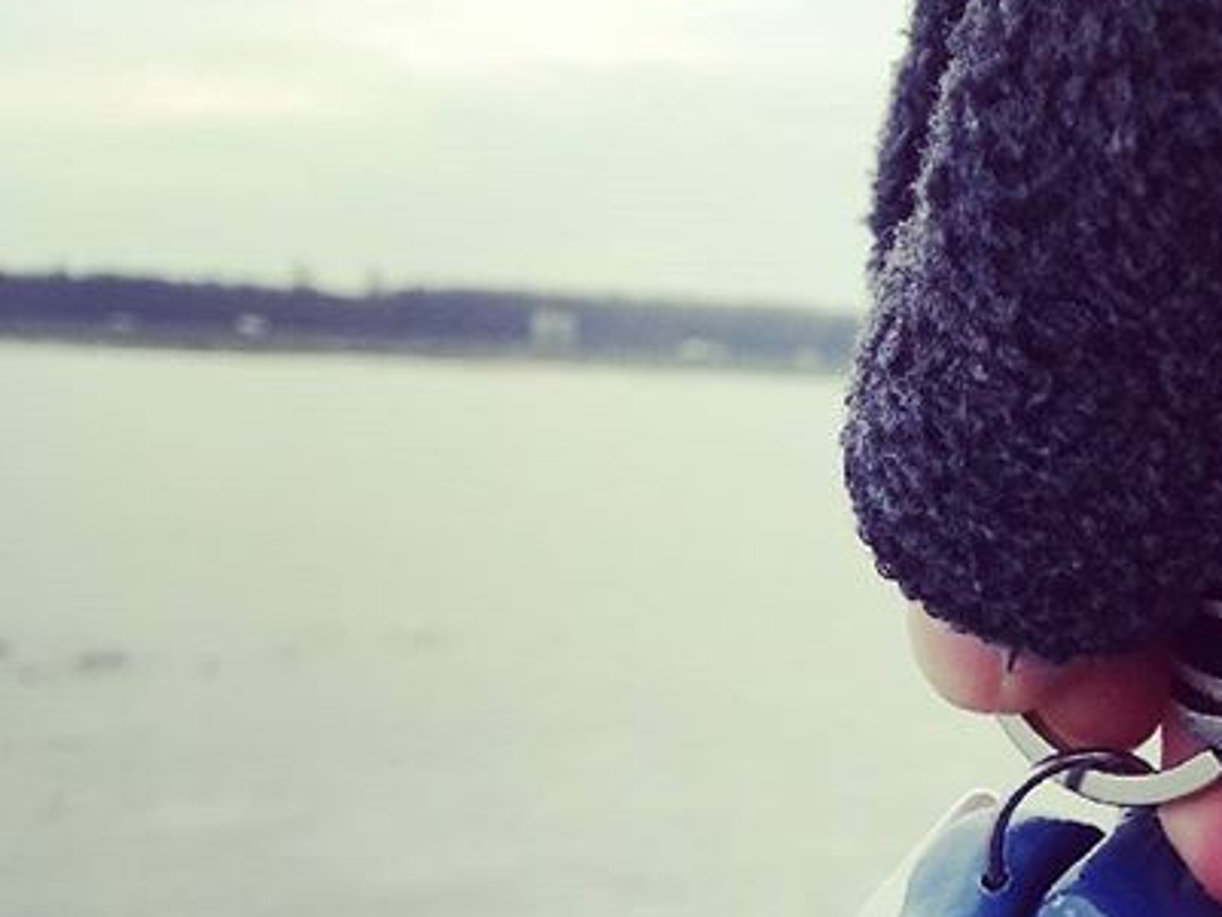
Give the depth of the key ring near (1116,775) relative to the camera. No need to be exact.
Around 9 in.
